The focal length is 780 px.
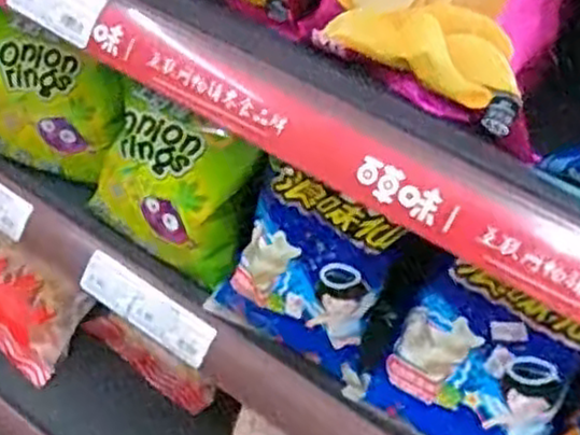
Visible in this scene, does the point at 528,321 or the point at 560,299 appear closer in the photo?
the point at 560,299

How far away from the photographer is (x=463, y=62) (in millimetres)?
441

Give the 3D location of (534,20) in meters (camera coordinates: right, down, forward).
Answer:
(0.125, -0.103, 0.427)

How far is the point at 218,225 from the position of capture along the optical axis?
62.8cm

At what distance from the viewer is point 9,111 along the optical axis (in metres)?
0.684

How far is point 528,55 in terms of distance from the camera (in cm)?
43.4

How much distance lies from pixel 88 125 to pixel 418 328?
33.6 centimetres

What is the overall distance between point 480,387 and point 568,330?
0.074 m

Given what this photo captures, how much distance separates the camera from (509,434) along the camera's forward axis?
0.557 metres

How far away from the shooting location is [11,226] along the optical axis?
75.5cm

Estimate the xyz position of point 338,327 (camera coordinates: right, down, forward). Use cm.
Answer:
(3.2, 7.9, 58.4)

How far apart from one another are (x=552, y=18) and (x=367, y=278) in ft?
0.694

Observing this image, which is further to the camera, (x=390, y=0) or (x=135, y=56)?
(x=135, y=56)

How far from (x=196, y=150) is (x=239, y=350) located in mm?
187

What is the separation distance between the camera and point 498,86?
44.0 centimetres

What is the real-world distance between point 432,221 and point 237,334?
0.270m

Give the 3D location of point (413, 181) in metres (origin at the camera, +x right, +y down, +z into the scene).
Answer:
(0.068, -0.021, 0.458)

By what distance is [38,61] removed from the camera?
26.21 inches

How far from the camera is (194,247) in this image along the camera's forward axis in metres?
0.641

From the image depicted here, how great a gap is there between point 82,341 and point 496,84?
66.3 centimetres
